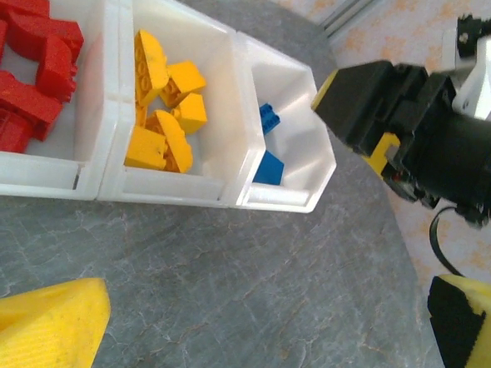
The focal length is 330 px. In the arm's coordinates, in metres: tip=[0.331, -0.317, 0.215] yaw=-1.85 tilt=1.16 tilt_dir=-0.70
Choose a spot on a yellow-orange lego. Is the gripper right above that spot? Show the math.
Yellow-orange lego: pixel (185, 80)
Spot straight below the gripper: (72, 336)
Error right in the image ≈ 0.033 m
Error up in the image ≈ 0.234 m
Image right, in the arm's axes = (cos(yaw), sin(yaw)) = (cos(-1.85), sin(-1.85)) = (-0.276, -0.961)
Image up, in the arm's axes = (-sin(yaw), cos(yaw)) = (0.961, -0.276)
Move = error right × image right + error up × image up = 0.033 × (-0.276, -0.961) + 0.234 × (0.961, -0.276) = (0.216, -0.096) m
Goal = tip + move = (0.331, -0.317) + (0.216, -0.096) = (0.547, -0.413) m
Length of the move = √(0.216² + (-0.096)²) = 0.236 m
Lined up (within 0.02 m)? 0.236 ≥ 0.02, so no
